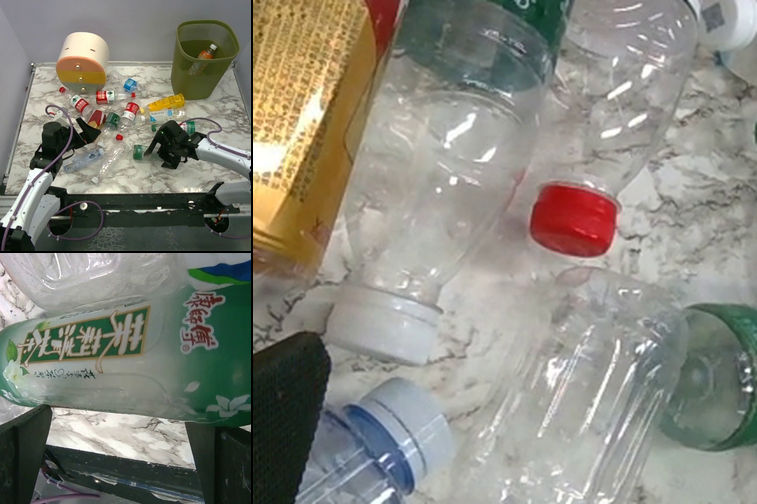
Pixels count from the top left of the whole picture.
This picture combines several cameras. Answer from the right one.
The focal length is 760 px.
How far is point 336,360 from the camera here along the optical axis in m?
0.265

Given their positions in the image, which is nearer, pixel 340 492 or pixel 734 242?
pixel 340 492

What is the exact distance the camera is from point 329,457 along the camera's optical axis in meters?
0.217

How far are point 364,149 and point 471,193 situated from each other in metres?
0.041

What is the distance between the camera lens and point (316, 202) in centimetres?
20.0

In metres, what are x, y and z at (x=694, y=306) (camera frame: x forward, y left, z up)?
(0.358, -0.091, -0.026)

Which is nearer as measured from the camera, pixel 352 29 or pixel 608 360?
pixel 352 29

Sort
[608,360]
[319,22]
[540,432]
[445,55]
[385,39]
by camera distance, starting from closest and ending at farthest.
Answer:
[319,22] → [385,39] → [445,55] → [540,432] → [608,360]

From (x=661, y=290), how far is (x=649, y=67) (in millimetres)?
121

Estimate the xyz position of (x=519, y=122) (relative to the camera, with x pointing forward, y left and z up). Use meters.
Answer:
(0.242, -0.005, 0.041)

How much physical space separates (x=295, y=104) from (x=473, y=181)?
6.5cm

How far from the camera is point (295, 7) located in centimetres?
19.1

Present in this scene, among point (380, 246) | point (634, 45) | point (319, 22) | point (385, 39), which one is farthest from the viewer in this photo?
point (634, 45)

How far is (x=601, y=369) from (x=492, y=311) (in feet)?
0.210

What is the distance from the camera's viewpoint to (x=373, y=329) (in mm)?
232

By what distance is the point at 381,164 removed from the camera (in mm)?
258

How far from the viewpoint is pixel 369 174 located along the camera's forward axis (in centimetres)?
26.0

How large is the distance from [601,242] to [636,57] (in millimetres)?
72

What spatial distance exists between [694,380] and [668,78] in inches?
5.44

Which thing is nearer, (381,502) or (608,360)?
(381,502)

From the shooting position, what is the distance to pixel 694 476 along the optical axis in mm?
376

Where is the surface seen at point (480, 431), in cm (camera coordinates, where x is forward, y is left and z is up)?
(29.8, 0.9, -6.9)

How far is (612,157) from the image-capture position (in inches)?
13.16
